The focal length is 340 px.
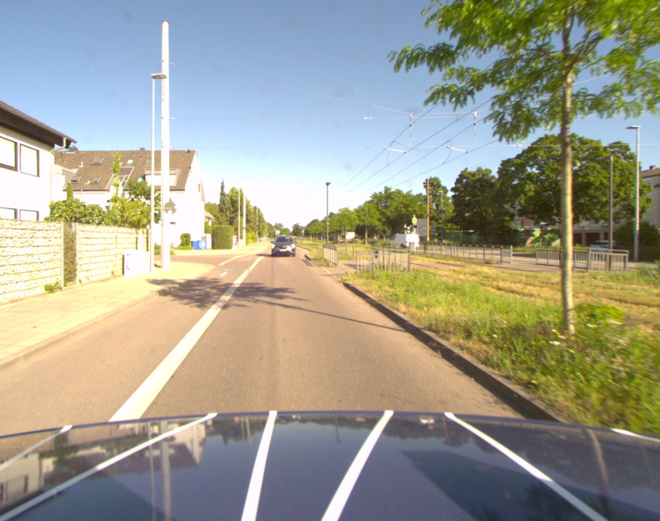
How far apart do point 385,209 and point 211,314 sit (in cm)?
5242

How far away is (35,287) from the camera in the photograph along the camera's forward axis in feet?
23.8

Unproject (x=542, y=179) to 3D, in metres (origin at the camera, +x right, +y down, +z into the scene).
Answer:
(21.07, -8.39, 38.78)

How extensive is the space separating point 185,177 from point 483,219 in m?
39.8

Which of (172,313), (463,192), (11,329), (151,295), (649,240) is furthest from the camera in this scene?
(463,192)

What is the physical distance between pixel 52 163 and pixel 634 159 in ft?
160

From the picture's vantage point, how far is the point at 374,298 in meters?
8.42

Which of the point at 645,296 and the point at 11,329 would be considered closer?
the point at 11,329

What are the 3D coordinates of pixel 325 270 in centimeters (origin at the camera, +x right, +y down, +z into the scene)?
(-38, 44, 1558)

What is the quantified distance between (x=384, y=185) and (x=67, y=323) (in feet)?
193

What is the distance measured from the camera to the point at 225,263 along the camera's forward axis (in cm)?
2039

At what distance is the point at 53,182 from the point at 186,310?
12892 millimetres

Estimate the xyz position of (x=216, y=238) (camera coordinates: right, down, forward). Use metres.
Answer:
(-12.82, -2.35, 36.25)

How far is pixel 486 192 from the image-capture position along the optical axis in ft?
152

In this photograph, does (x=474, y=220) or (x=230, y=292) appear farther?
(x=474, y=220)

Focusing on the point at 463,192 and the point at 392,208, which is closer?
the point at 463,192

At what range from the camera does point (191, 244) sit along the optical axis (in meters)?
34.5

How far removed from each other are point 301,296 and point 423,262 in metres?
12.4

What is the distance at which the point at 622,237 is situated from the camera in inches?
1067

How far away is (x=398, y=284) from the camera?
31.8 feet

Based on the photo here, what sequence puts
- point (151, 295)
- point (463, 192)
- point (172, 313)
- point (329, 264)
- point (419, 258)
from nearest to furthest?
point (172, 313)
point (151, 295)
point (329, 264)
point (419, 258)
point (463, 192)

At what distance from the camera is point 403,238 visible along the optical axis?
44021 millimetres

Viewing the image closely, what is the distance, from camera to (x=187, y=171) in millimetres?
39406
